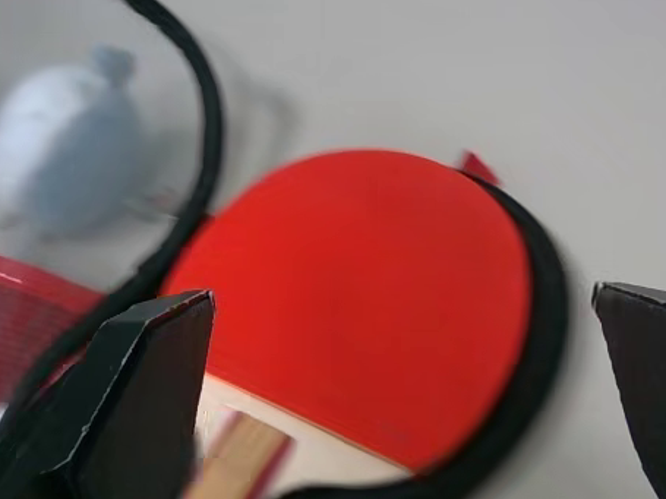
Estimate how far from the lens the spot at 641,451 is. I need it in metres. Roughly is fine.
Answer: 0.09 metres
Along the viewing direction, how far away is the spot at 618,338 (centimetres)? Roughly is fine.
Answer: 10 centimetres
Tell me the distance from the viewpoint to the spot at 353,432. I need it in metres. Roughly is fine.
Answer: 0.21 metres
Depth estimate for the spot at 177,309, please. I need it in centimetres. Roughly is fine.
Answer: 9 centimetres
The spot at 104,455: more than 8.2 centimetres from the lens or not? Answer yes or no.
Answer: no
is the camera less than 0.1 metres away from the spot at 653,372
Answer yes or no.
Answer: yes
